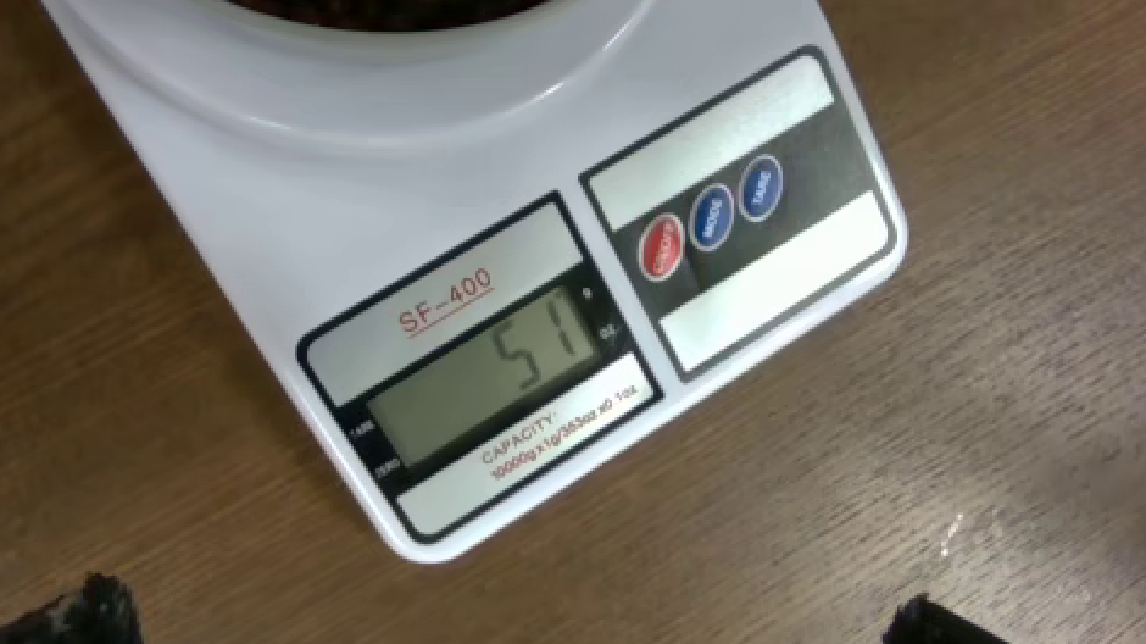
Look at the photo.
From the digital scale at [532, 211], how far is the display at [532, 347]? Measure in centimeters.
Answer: 3.1 centimeters
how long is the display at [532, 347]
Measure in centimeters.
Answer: 5.1 centimeters
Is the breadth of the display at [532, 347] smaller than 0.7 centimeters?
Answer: nope
